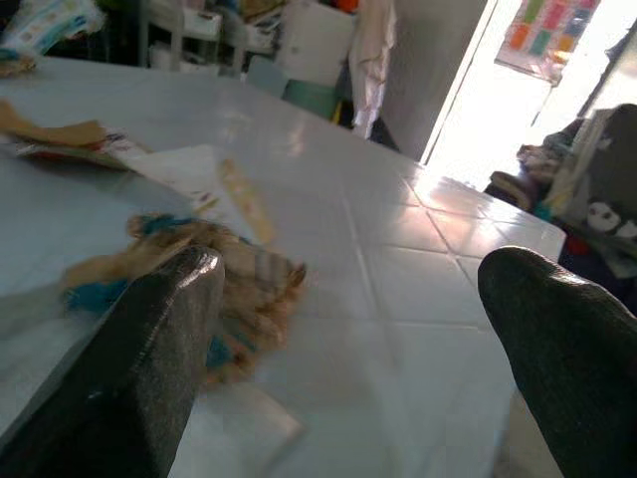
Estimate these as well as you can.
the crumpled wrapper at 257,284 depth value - 22.0 cm.
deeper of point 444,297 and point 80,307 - Point 444,297.
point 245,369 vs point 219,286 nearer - Point 219,286.
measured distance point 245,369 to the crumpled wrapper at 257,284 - 4.6 cm.
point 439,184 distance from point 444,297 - 33.3 cm.
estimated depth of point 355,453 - 17.8 cm.
